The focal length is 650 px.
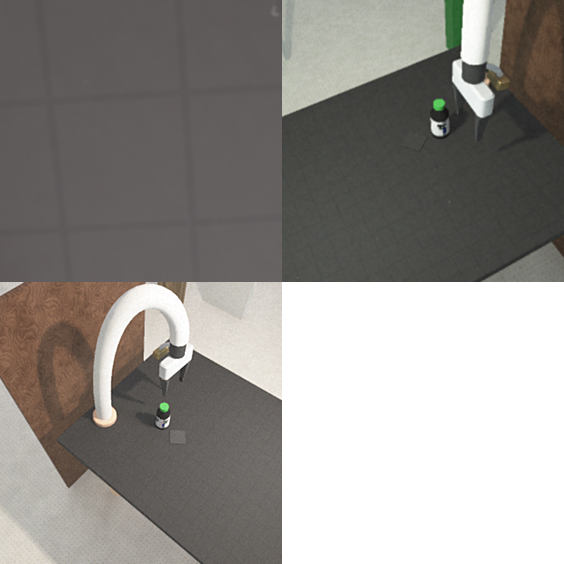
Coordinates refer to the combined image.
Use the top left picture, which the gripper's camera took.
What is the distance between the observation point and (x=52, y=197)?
0.235 metres

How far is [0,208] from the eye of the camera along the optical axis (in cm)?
23.7

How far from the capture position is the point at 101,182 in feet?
0.762

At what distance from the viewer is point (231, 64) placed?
221 mm

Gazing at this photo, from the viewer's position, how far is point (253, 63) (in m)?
0.220
